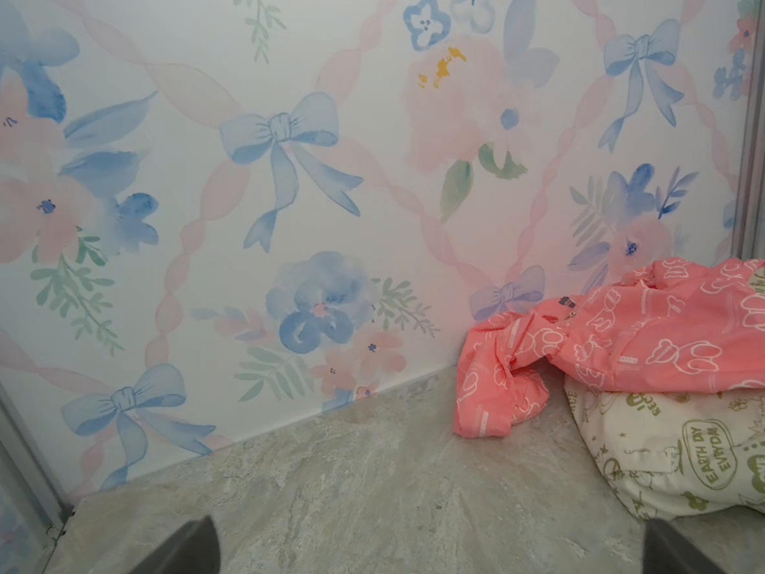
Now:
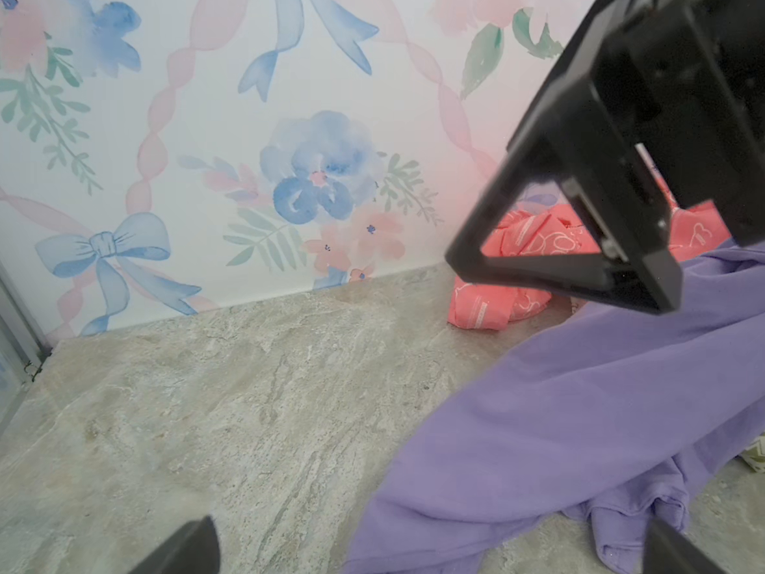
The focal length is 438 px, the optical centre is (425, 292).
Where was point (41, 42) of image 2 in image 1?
[73, 235]
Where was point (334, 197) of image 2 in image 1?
[335, 324]
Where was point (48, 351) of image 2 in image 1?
[70, 510]
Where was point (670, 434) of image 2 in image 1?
hidden
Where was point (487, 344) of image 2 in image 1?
[493, 452]
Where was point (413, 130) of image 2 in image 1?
[401, 256]
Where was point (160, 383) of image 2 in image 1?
hidden
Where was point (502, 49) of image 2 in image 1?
[472, 177]
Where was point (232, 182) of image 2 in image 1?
[241, 326]
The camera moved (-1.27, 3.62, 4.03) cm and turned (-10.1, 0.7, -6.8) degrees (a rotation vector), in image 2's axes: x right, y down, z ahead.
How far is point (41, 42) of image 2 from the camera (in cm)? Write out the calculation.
Same point in image 1: (73, 235)
Lens distortion: small, but non-square pixels can throw off triangulation
Depth by eye: about 43.4 cm
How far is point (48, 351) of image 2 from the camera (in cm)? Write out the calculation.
Same point in image 1: (70, 510)
Lens distortion: small, but non-square pixels can throw off triangulation
Depth by eye: about 56.4 cm
